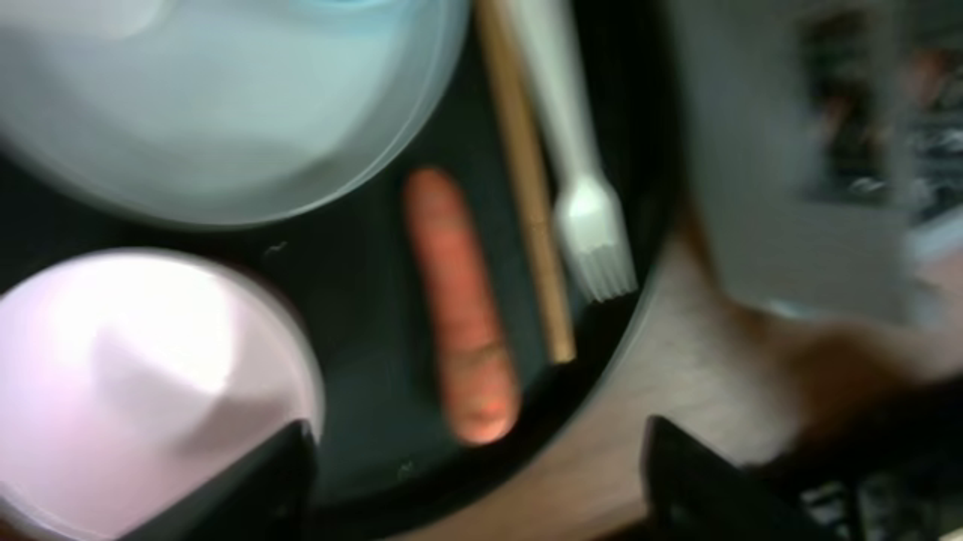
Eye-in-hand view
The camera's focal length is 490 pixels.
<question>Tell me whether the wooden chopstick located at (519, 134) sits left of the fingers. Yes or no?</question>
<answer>No.</answer>
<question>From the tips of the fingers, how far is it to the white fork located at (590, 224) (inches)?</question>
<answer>Around 6.1 in.</answer>
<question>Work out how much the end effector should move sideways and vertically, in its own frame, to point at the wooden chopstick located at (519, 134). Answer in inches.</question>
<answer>Right 0.7 in; up 1.2 in.</answer>
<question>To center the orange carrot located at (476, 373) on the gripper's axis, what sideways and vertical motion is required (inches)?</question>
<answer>Left 0.1 in; down 2.4 in.</answer>
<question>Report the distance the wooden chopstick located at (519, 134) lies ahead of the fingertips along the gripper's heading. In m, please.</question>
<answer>Around 0.152 m.</answer>
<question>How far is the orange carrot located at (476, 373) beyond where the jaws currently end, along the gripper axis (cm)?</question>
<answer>Around 10.1 cm.</answer>
